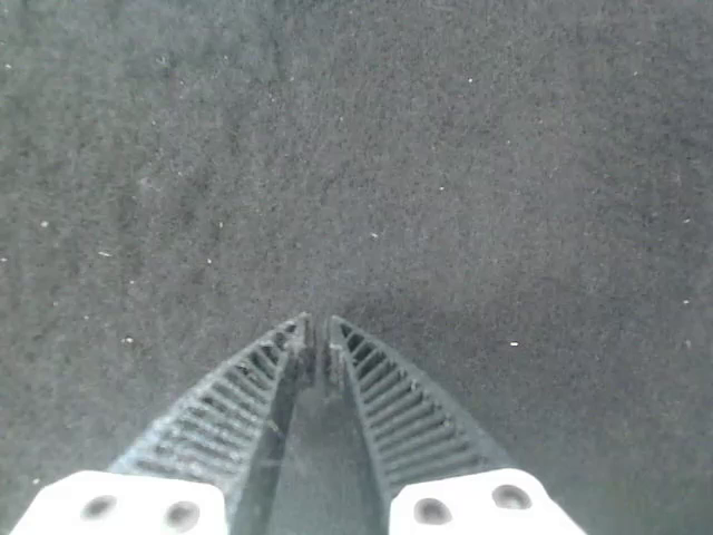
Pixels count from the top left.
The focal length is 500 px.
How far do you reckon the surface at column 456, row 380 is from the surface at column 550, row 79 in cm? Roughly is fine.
9

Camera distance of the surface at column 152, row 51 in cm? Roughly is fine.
15

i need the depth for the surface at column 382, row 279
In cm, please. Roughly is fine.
15

